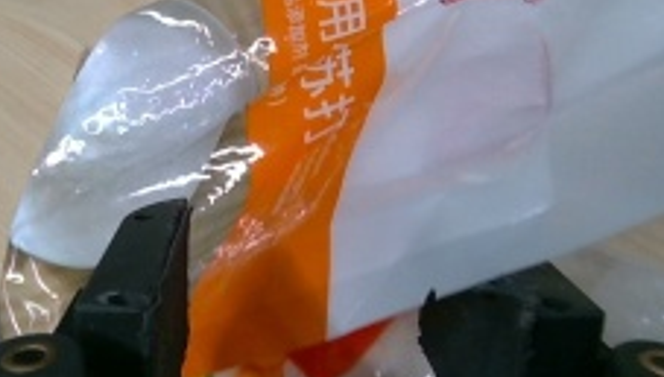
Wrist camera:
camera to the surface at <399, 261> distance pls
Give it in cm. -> 9.0
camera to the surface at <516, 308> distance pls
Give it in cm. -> 7.5
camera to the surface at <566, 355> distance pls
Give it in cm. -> 7.4
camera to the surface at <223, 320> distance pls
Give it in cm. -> 12.4
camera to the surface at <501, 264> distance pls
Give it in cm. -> 8.3
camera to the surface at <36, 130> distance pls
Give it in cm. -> 24.0
